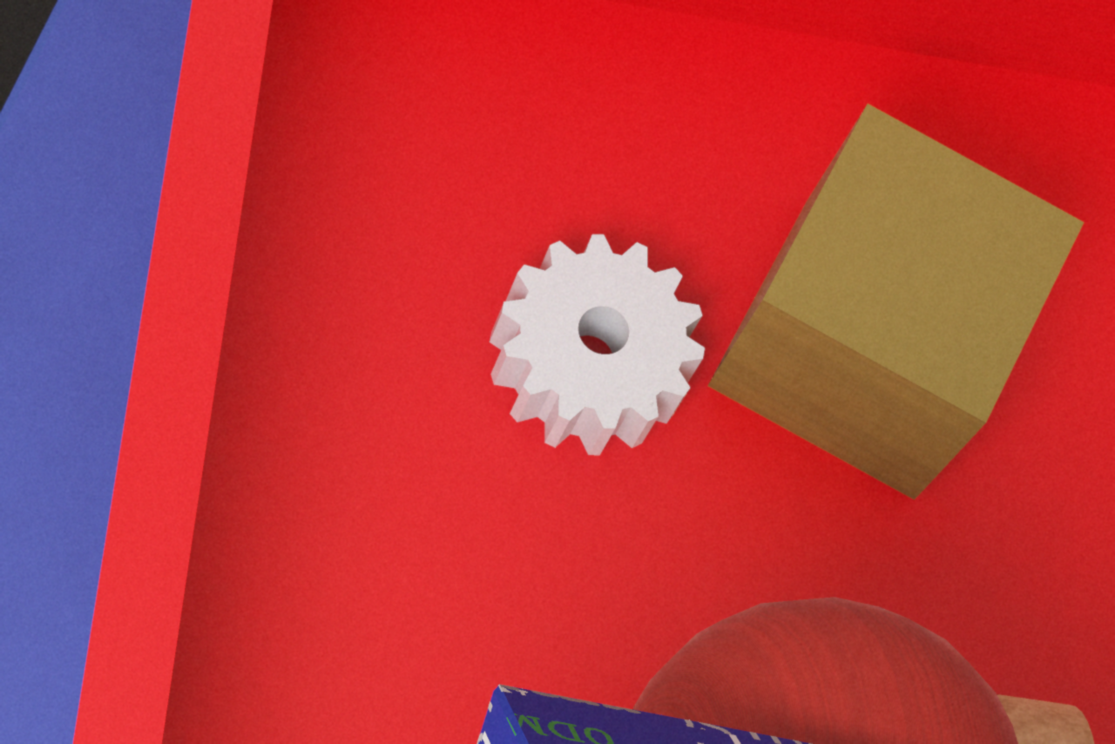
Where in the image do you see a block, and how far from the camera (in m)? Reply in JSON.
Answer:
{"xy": [896, 304], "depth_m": 0.521}

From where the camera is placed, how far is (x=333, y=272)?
552mm

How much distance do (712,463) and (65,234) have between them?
12.7cm

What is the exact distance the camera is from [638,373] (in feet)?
1.769

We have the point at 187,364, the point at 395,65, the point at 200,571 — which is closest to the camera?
the point at 187,364

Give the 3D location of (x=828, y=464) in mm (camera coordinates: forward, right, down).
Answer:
(556, 51, 17)

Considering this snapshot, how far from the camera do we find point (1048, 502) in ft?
1.841

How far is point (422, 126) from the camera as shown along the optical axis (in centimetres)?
56.6

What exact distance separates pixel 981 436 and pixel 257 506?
138 mm

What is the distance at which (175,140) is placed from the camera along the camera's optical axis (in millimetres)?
478

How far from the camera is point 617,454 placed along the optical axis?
0.549 metres

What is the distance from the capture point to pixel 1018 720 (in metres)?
0.501

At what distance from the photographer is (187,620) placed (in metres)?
0.525

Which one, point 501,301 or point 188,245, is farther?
point 501,301

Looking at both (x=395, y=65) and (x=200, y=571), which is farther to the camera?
(x=395, y=65)

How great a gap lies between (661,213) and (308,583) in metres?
0.101

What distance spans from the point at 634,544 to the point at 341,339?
2.60 inches

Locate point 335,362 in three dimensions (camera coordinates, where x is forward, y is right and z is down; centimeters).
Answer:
(54.6, -4.1, -0.2)
